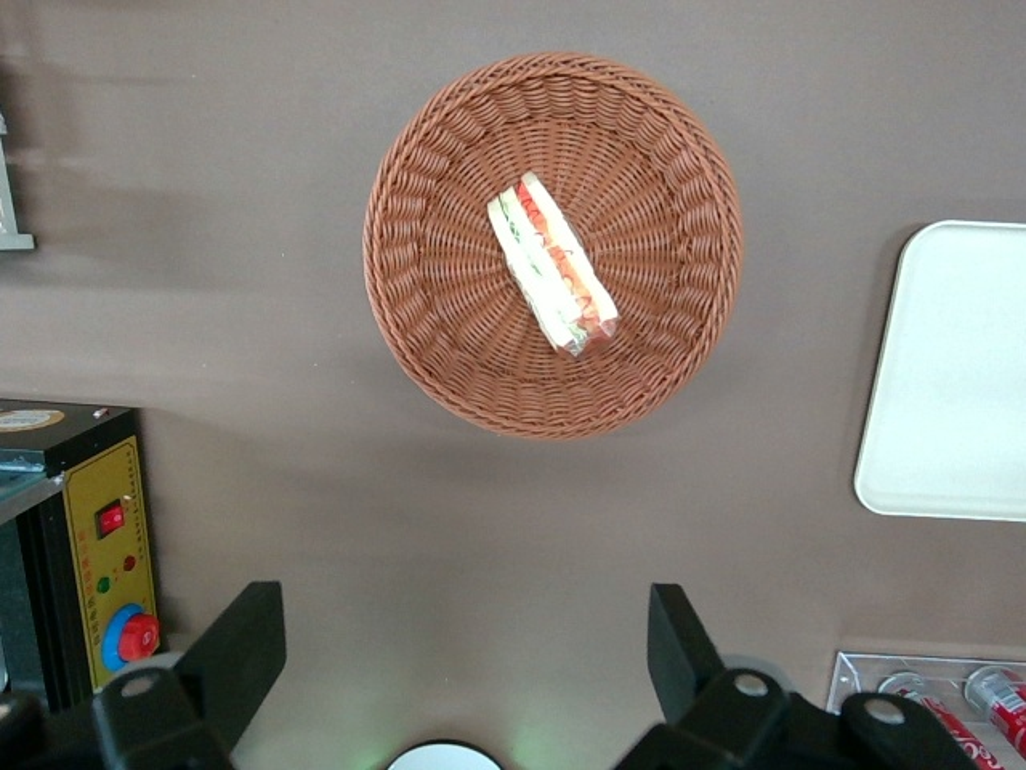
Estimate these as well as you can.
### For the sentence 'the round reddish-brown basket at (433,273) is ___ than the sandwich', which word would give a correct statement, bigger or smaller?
bigger

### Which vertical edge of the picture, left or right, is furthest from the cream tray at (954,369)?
left

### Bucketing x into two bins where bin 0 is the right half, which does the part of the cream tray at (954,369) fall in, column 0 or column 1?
column 0

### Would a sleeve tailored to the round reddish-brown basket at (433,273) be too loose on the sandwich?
yes

